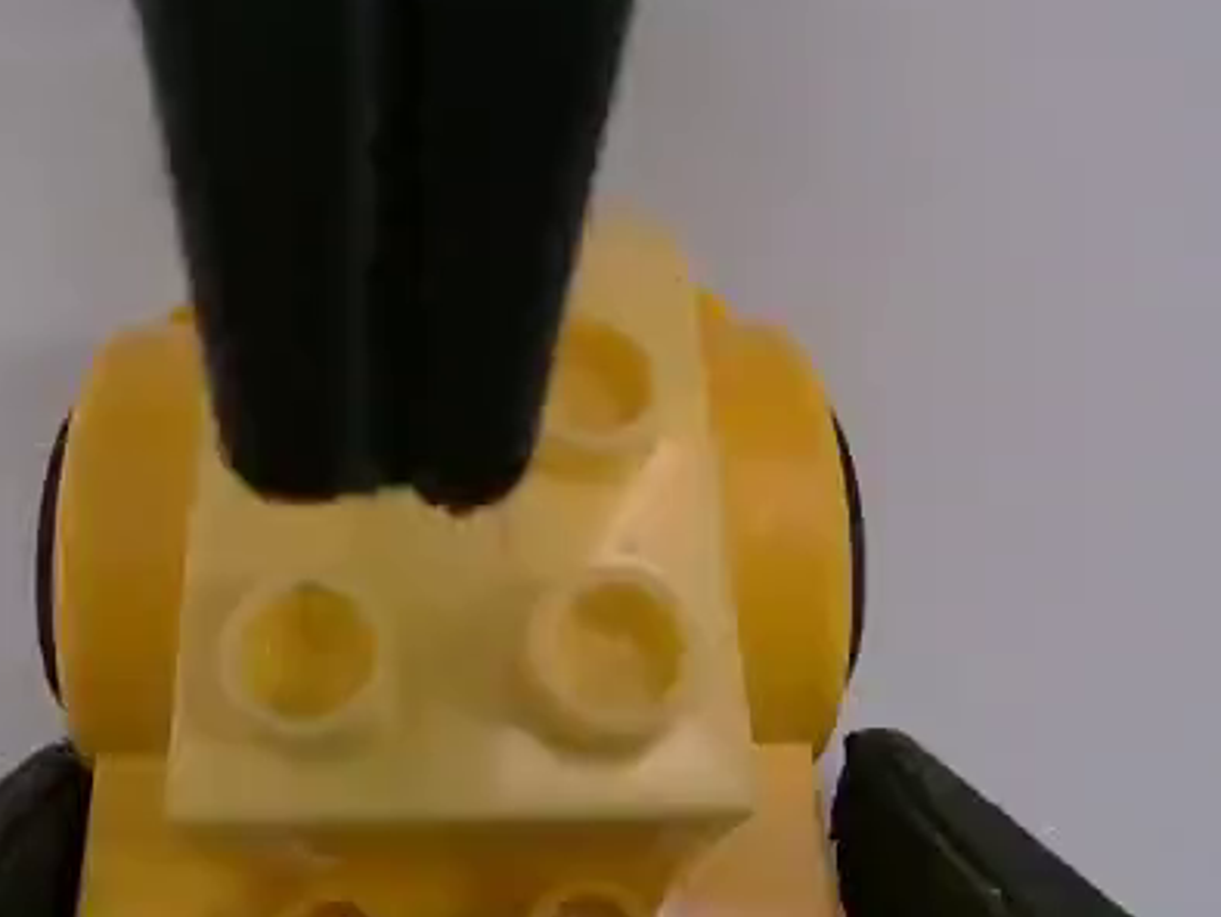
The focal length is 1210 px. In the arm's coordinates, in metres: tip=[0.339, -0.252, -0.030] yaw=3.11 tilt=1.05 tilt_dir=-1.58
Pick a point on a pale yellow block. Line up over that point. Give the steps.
Pale yellow block: pixel (457, 698)
Spot straight below the gripper: (472, 807)
Error right in the image ≈ 0.000 m
Error up in the image ≈ -0.001 m
Image right, in the arm's axes = (cos(yaw), sin(yaw)) = (cos(3.11), sin(3.11)) = (-1.000, 0.032)
Image up, in the arm's axes = (-sin(yaw), cos(yaw)) = (-0.032, -1.000)
Move = error right × image right + error up × image up = 0.000 × (-1.000, 0.032) + (-0.001) × (-0.032, -1.000) = (0.000, 0.001) m
Target = tip + move = (0.339, -0.252) + (0.000, 0.001) = (0.339, -0.251) m
Distance to move = √(0.000² + 0.001²) = 0.001 m
Lined up to begin with (within 0.02 m)? 0.001 < 0.02, so yes
